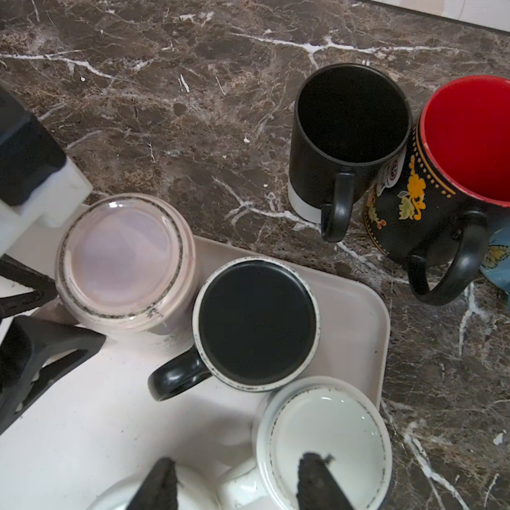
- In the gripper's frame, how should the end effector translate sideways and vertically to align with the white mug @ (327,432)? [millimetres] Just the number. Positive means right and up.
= (55, -74)
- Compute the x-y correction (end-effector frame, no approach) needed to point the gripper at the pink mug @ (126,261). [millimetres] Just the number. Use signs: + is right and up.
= (-63, 15)
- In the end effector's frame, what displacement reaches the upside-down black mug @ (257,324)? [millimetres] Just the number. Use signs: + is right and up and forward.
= (14, -22, 107)
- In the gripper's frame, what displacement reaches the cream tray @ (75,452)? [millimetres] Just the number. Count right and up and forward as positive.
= (-131, -145, 120)
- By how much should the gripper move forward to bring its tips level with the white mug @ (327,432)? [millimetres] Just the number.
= 76
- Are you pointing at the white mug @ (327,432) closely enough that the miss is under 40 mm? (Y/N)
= N
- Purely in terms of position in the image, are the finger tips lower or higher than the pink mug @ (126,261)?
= lower
